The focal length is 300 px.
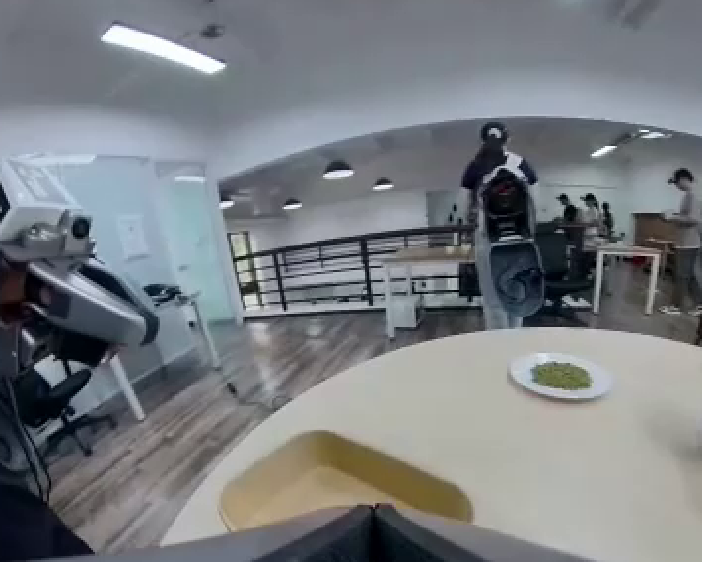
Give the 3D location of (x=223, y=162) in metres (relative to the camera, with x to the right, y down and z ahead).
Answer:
(-1.880, -1.816, 4.407)

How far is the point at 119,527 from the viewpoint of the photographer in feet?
3.03

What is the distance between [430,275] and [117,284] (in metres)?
3.94

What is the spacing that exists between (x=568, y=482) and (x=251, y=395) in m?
2.26

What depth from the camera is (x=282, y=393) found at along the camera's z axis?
2.08 metres

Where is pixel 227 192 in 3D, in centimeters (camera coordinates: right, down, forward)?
(-214.1, -160.7, 522.7)

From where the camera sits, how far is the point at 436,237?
400.7 cm

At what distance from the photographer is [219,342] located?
365.3 cm

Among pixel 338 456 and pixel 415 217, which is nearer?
pixel 338 456

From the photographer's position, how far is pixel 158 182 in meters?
3.53

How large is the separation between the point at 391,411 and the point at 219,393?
90.47 inches

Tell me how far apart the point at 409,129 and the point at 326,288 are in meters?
2.43

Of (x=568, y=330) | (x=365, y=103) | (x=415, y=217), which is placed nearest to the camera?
(x=568, y=330)

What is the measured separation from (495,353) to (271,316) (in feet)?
14.21

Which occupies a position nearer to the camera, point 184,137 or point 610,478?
point 610,478

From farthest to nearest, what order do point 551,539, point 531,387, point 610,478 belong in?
1. point 531,387
2. point 610,478
3. point 551,539

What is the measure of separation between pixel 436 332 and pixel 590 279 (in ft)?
6.40

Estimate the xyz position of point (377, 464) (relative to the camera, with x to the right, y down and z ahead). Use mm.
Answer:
(21, 154, 220)

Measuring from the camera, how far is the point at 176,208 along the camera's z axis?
3861 millimetres

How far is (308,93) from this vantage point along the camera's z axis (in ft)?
12.39

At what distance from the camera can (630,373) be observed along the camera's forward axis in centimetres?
35.5

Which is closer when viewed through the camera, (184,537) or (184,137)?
(184,537)

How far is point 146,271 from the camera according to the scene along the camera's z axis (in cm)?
320.9
